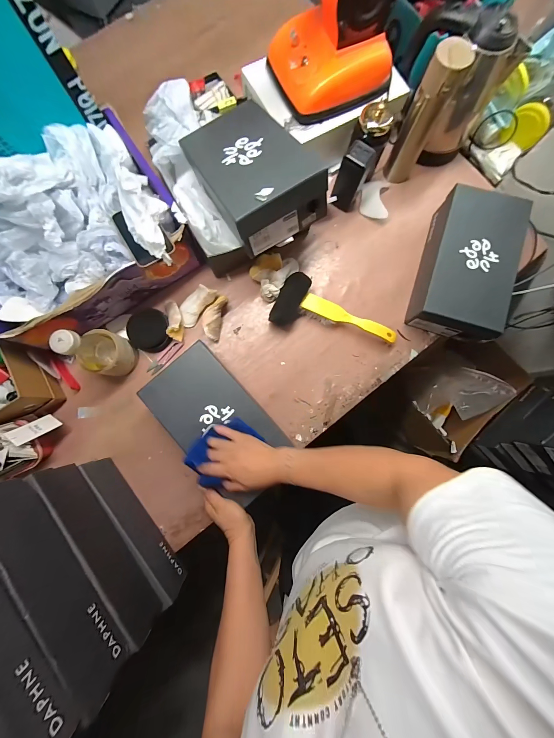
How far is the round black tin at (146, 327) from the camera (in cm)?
61.1
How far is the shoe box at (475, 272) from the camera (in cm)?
59.3
